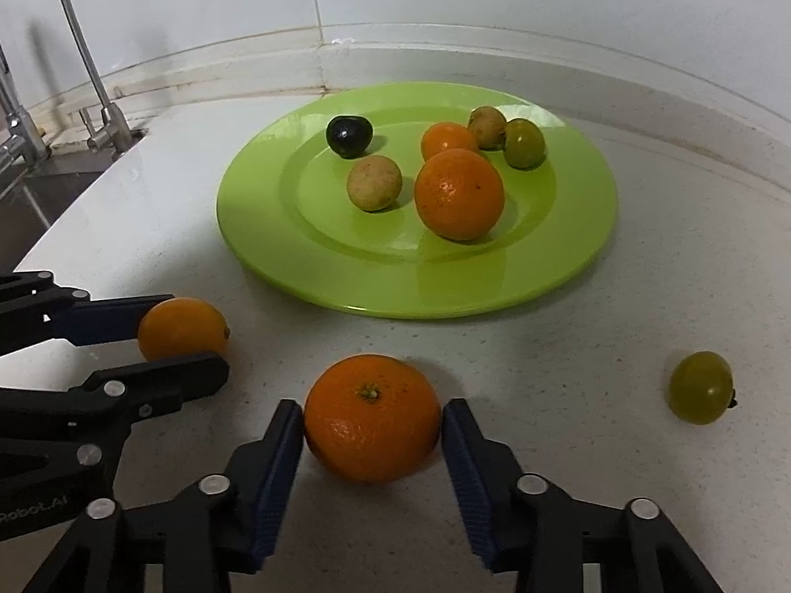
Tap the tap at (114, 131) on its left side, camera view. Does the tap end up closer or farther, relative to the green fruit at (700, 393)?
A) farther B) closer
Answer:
B
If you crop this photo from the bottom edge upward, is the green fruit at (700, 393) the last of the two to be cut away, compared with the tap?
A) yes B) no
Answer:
B
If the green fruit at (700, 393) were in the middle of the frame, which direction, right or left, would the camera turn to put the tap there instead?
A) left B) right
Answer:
A
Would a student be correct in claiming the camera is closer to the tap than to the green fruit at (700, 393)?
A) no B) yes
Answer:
A
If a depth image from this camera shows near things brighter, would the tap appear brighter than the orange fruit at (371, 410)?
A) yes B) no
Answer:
B
